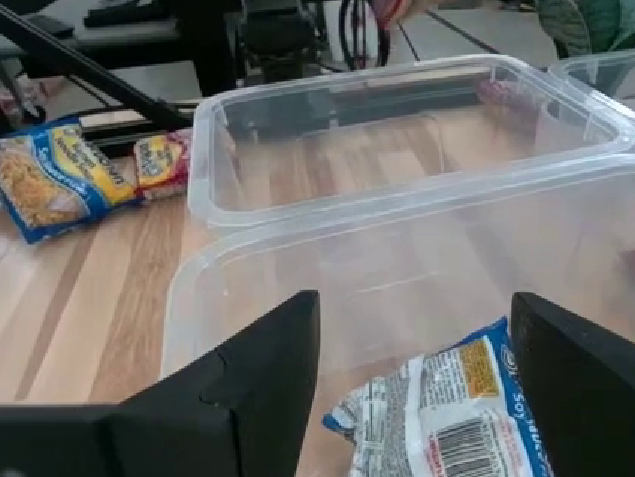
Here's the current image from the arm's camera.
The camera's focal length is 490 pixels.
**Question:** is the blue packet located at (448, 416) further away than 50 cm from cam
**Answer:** no

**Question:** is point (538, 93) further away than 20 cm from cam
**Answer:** yes

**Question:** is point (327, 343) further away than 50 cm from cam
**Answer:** no

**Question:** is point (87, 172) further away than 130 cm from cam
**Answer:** no

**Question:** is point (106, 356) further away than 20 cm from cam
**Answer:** yes

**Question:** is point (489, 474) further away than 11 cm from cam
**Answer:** yes

